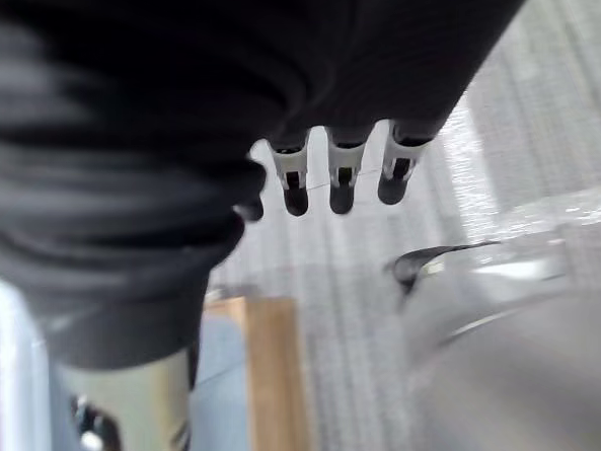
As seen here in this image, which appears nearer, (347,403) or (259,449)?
(259,449)

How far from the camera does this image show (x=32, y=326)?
238 mm

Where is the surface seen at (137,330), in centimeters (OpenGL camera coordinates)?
(-3.4, -2.2, -6.5)

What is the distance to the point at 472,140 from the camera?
0.573m

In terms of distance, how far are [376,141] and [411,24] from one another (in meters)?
0.599

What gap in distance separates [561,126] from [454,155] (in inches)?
6.12

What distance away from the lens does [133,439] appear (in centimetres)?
8.1

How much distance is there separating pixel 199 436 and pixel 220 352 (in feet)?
0.339

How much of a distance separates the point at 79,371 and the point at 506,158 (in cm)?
63.7

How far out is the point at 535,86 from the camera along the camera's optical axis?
1.783ft

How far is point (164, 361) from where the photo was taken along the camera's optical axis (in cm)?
7.2

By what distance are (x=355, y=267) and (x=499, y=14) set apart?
0.584 m

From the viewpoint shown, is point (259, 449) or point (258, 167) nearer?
point (258, 167)

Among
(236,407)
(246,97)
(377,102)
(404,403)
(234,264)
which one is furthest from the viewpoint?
(234,264)

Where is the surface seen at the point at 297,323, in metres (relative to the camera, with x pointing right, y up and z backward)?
(-0.006, -0.211, -0.677)

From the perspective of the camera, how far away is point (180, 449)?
0.319 feet

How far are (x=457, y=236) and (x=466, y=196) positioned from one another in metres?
0.072

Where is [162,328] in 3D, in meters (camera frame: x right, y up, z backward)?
(-0.030, -0.023, -0.069)

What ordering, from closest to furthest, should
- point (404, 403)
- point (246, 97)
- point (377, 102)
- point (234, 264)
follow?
point (246, 97) → point (377, 102) → point (404, 403) → point (234, 264)

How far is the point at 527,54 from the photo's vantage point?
553mm

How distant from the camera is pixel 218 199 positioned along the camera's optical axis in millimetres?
67

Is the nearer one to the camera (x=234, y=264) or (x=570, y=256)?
(x=570, y=256)

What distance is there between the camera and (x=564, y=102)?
20.70 inches
